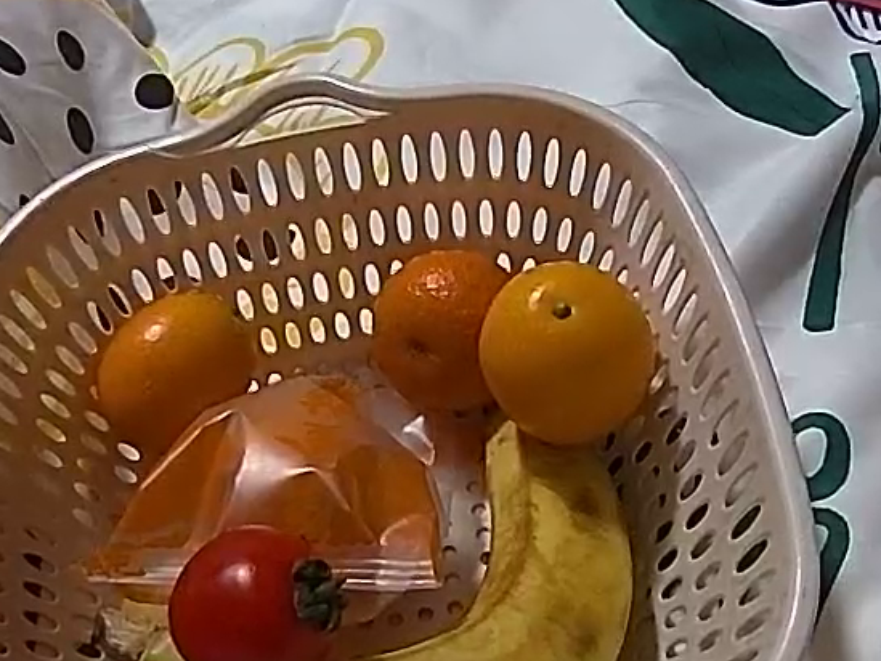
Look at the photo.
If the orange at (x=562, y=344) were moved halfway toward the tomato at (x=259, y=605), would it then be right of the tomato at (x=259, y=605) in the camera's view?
Yes.
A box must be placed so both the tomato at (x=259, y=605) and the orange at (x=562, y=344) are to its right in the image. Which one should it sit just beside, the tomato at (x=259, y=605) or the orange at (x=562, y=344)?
The tomato.
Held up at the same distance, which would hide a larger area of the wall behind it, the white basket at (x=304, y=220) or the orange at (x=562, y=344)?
The white basket.
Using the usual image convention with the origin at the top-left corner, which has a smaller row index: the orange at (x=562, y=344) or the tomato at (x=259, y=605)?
The orange.
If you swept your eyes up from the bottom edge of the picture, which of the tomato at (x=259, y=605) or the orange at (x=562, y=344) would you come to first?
The tomato.
